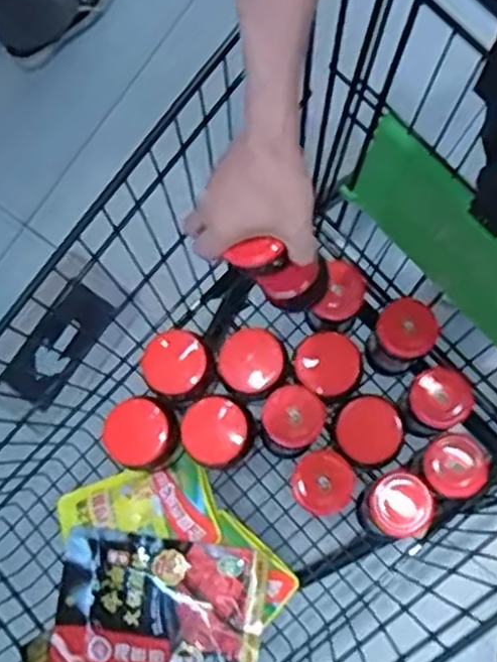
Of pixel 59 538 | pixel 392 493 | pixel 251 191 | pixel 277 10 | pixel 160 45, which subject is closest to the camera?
pixel 277 10

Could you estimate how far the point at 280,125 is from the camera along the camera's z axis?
51.9 cm

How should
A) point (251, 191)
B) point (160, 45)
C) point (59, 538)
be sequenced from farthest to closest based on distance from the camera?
1. point (160, 45)
2. point (59, 538)
3. point (251, 191)

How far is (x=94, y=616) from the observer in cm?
87.0

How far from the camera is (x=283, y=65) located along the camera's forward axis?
494 millimetres

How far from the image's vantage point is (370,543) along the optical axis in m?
0.943

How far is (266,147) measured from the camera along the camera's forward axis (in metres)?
0.527

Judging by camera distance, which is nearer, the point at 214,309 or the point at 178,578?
the point at 178,578

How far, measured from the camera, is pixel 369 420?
855mm

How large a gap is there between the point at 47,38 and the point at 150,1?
0.265 meters

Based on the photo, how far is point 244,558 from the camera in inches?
33.58

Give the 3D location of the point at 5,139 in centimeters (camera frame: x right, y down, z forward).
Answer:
(-53.6, -42.7, 166.3)

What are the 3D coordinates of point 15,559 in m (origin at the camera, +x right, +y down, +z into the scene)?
(-0.276, 0.272, 0.928)

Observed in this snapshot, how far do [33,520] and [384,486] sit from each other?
17.64 inches

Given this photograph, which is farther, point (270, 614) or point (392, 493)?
point (270, 614)

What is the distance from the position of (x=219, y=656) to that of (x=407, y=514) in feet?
0.892

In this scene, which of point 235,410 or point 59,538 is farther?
point 59,538

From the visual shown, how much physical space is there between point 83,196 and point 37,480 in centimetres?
76.5

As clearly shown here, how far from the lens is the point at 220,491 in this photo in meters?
0.934

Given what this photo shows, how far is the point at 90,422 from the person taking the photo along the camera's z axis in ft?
3.116

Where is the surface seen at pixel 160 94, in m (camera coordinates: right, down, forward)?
(-0.184, -0.502, 1.553)

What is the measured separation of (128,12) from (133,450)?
103.8cm

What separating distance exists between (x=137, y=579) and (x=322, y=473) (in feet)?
0.817
